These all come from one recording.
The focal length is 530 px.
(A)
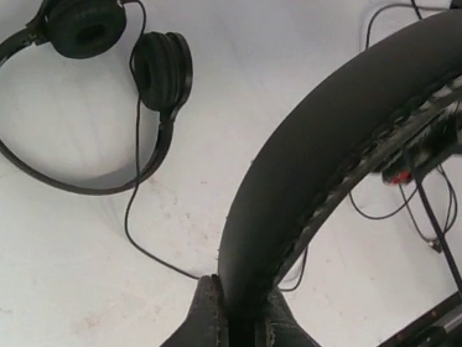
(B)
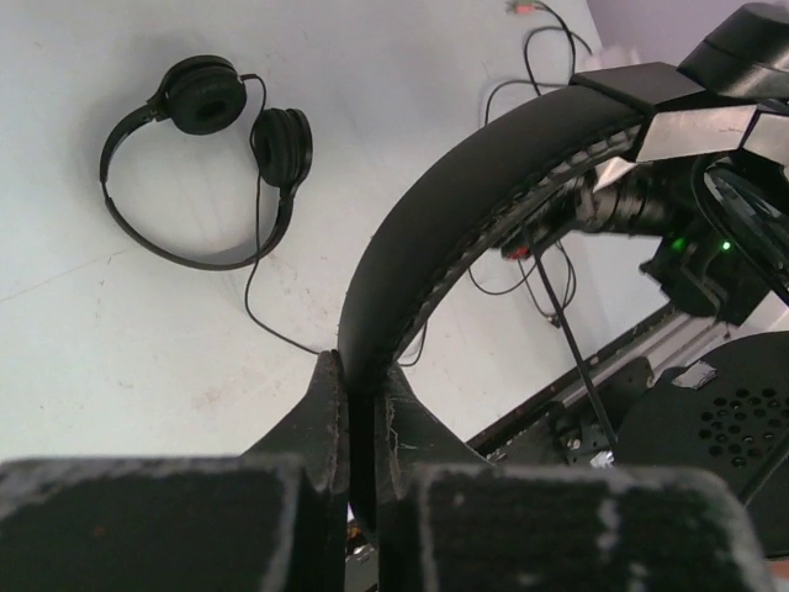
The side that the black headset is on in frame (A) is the left.
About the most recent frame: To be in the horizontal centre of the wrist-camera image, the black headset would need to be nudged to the right.
